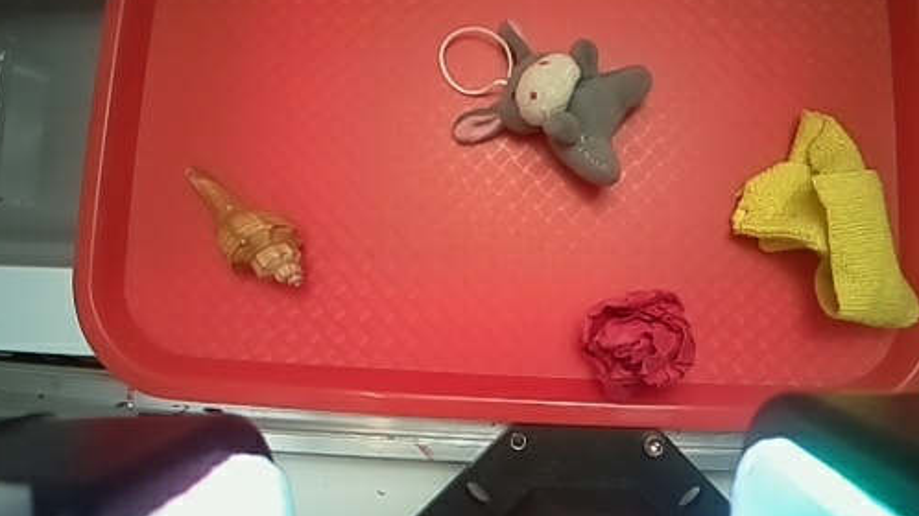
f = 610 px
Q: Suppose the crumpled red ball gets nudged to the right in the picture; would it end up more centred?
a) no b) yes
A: a
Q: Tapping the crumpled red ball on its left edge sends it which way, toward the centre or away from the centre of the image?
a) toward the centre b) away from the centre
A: b
